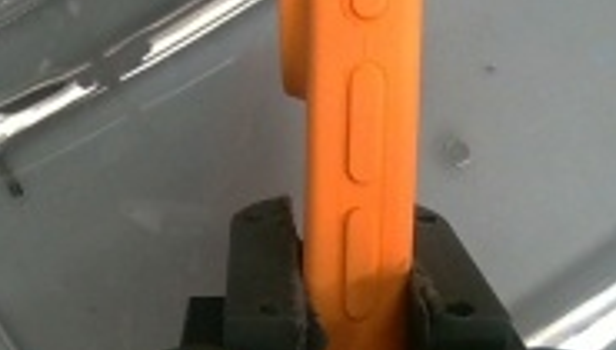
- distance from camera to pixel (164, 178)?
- ~0.169 m
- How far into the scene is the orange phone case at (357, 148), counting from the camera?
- ~0.083 m
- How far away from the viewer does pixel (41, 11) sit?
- ~0.168 m
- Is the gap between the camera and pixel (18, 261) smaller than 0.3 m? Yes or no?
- Yes
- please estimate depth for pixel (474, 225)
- ~0.182 m
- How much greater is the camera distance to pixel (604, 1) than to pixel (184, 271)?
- ~0.027 m
